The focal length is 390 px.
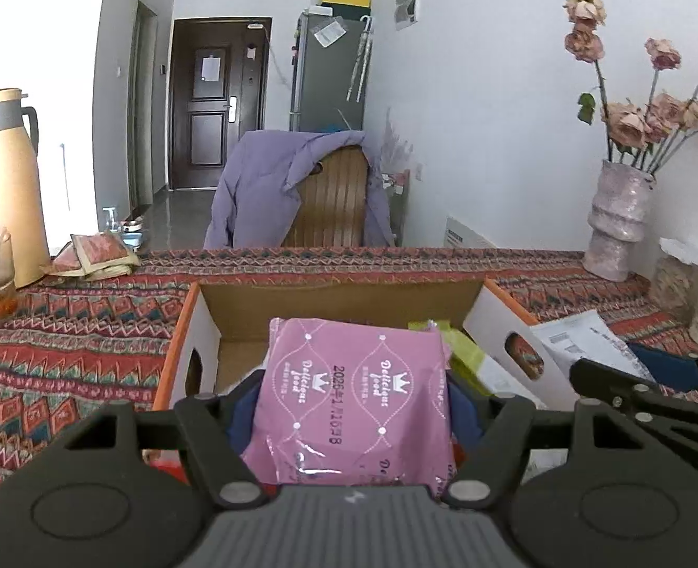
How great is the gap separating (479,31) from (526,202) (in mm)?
765

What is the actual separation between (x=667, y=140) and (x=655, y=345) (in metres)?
0.444

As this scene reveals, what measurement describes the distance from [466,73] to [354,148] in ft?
2.301

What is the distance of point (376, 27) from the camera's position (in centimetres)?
250.0

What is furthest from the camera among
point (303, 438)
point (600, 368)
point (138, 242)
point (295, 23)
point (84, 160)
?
point (295, 23)

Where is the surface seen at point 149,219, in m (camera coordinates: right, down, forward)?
(-1.853, -0.597, 3.269)

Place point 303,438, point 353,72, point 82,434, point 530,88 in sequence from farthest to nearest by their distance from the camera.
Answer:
point 353,72 > point 530,88 > point 303,438 > point 82,434

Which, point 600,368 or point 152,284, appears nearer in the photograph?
point 600,368

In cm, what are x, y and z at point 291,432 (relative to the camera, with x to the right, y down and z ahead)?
(-1.9, 4.9, 12.2)

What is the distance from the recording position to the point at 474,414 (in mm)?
107

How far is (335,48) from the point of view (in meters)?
2.653

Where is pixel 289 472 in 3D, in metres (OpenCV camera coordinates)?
(-0.019, 0.060, 0.114)

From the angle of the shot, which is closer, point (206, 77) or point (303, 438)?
point (303, 438)

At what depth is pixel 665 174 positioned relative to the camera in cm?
62.1

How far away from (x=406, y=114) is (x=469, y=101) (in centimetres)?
71.3

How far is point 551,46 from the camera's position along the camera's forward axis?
926 millimetres

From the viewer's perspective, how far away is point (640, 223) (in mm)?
624

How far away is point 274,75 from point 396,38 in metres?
2.457

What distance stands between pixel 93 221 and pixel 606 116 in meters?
2.892

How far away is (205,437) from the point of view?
77mm

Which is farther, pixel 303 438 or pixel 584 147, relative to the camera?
pixel 584 147

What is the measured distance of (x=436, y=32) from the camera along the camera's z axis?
5.348ft

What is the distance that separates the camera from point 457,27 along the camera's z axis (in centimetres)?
143.8
